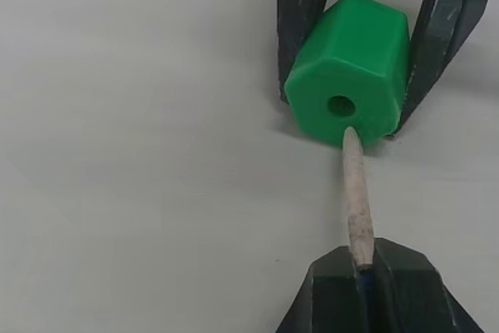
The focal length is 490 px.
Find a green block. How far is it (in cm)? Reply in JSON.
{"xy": [346, 82], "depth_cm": 11.8}
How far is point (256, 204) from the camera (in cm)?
12.3
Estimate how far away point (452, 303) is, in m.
0.070
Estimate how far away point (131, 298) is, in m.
0.103
